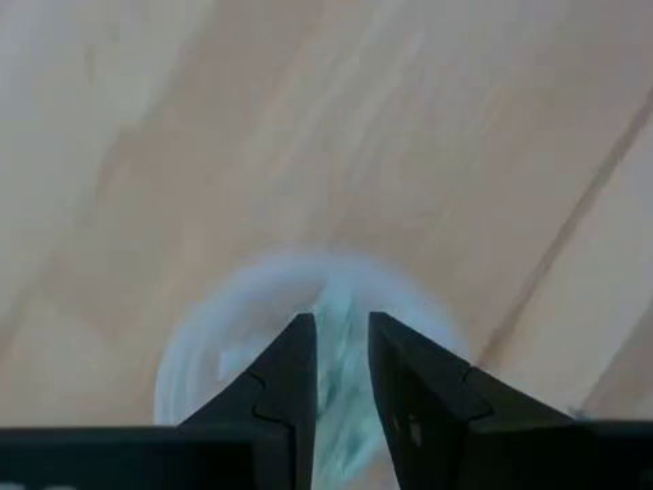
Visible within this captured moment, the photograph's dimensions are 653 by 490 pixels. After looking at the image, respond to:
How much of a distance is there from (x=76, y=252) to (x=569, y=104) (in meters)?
0.232

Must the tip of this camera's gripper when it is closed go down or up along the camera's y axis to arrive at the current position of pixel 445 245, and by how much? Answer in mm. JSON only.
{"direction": "up", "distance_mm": 20}

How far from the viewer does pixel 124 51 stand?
202 millimetres

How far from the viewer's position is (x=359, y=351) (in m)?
0.192

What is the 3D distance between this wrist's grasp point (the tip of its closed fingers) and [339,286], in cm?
8.6

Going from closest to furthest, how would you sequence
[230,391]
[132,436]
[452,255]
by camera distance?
[132,436] < [230,391] < [452,255]

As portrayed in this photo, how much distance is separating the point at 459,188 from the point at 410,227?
1.07 inches

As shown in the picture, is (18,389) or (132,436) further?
(18,389)

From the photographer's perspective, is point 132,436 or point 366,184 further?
point 366,184

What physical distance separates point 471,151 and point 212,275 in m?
0.128

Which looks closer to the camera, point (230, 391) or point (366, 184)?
point (230, 391)

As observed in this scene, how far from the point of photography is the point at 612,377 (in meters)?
0.195

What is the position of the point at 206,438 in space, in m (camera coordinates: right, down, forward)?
(-0.010, 0.015, 0.034)

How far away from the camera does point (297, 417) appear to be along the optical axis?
6.1 centimetres

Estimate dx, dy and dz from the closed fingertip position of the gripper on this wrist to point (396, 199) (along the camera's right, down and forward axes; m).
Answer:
(0.028, -0.040, 0.088)

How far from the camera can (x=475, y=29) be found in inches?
7.77

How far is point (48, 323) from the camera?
202 mm

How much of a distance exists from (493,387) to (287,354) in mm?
35

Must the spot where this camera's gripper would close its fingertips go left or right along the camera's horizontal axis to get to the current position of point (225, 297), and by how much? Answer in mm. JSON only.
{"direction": "left", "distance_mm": 49}

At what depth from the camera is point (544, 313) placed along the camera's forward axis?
196 mm

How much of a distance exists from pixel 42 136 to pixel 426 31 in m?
0.186

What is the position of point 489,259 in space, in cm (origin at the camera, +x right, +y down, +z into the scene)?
(7.0, 0.6, 19.6)

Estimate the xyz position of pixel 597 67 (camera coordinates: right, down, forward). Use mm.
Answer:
(116, -76, 196)

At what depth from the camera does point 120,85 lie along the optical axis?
202 mm

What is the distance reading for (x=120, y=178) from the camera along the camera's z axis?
0.202m

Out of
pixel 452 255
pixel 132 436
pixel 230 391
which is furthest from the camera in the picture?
pixel 452 255
